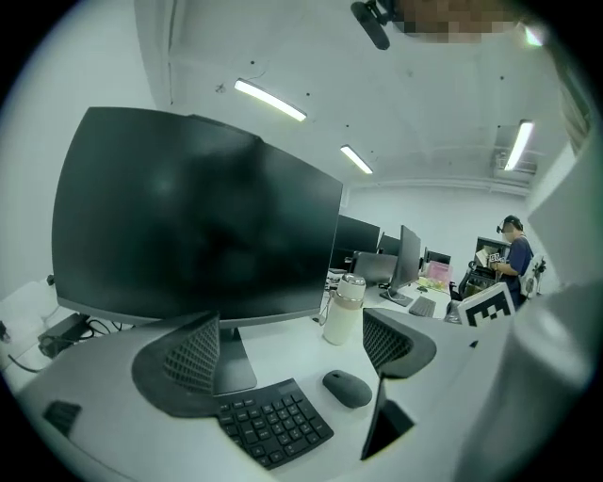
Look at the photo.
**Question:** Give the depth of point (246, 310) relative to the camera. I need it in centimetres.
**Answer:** The depth is 22.4cm.

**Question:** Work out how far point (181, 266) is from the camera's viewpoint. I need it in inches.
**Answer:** 6.4in.

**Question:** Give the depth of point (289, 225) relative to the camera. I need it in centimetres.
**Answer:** That's 25.5cm.

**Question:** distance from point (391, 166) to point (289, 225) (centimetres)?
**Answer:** Around 461.5cm.

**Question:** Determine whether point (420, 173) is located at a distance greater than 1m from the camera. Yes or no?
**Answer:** Yes

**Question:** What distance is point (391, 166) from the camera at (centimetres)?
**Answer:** It's 339.5cm away.

